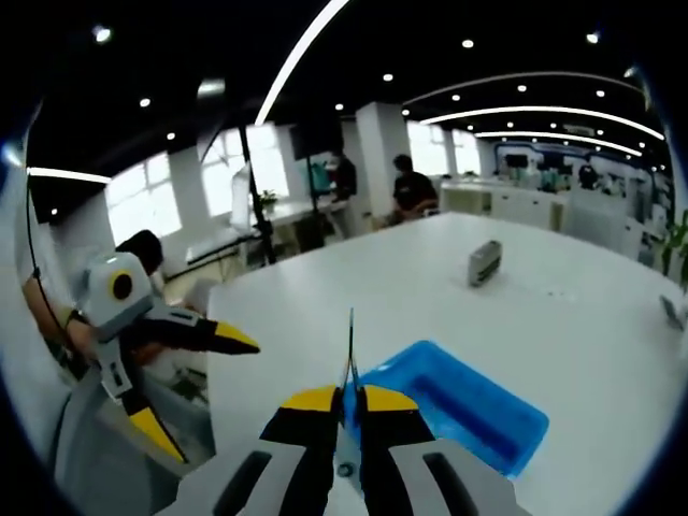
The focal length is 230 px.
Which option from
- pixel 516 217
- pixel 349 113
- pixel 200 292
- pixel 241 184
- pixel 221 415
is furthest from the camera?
pixel 349 113

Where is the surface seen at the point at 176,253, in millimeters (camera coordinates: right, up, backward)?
(-3011, 395, -3206)

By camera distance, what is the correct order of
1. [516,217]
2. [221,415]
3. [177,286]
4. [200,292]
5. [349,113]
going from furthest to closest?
[349,113]
[177,286]
[516,217]
[200,292]
[221,415]

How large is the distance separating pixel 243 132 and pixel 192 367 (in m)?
0.91

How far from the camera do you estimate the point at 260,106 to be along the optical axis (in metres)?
2.74

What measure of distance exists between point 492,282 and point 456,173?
19.398 feet

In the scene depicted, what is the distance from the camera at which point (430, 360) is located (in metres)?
0.22

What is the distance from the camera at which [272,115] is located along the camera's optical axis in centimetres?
323.6

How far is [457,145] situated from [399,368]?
6.41m

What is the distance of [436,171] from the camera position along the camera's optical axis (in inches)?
186.36

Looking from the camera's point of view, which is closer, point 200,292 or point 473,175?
point 200,292

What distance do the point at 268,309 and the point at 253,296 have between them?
97mm

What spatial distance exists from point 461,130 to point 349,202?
502.2 cm

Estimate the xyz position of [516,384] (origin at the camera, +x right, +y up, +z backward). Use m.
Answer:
(0.202, -0.129, -0.192)

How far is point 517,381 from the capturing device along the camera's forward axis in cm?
19.5

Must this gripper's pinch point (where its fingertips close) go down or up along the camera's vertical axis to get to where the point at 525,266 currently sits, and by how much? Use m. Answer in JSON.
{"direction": "up", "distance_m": 0.085}

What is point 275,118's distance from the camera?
10.852 feet

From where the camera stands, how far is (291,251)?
2.71 meters

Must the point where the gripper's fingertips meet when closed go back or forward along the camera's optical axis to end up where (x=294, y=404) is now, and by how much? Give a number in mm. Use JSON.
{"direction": "back", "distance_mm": 47}

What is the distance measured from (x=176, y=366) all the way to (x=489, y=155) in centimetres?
744.6

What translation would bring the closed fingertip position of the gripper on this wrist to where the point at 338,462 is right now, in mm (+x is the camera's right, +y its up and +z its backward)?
(-12, -116, -36)

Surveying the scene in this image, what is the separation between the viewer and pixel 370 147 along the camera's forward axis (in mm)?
3580

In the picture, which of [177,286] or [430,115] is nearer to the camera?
[177,286]

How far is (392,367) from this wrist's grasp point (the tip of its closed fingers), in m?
0.10

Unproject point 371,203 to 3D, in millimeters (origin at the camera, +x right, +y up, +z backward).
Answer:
(470, 1371, -4188)

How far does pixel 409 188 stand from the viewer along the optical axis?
7.048 ft

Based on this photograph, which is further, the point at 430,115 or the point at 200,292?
the point at 430,115
